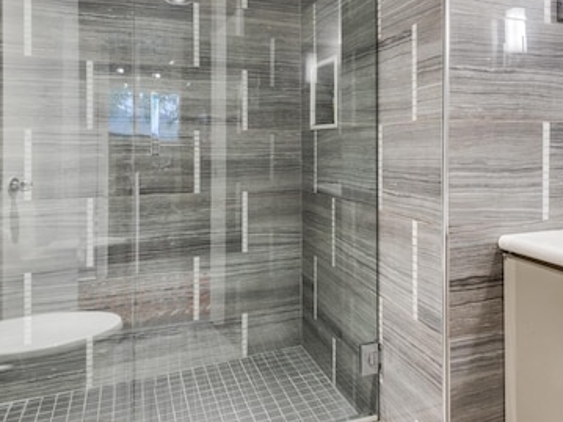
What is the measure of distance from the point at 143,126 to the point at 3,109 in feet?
1.50

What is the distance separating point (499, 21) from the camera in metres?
1.19

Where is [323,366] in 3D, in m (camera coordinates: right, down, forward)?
(0.18, 0.62, 1.97)

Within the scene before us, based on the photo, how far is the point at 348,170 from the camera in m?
1.80

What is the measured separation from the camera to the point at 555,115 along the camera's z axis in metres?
1.26

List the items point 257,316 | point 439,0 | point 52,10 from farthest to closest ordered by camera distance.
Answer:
point 257,316 → point 52,10 → point 439,0

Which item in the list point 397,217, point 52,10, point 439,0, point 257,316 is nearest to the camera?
point 439,0

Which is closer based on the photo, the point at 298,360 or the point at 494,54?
the point at 494,54

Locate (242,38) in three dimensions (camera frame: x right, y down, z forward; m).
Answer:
(-0.17, -0.77, 2.06)

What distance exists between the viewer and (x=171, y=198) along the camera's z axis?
2.07 metres

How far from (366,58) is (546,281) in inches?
38.6

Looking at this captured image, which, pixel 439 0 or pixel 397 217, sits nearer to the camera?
pixel 439 0

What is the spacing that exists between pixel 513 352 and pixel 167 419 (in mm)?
1228

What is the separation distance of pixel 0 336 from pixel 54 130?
754 mm

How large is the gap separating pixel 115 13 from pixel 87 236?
0.87 metres

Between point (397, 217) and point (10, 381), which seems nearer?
point (397, 217)

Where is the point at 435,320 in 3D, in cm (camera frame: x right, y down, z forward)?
(43, 30, 129)

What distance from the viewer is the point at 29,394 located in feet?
6.06

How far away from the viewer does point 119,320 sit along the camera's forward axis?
193cm

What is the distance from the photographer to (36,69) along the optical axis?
1813mm

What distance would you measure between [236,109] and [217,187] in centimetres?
36

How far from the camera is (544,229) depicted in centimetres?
129

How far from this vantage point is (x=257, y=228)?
2.19 m
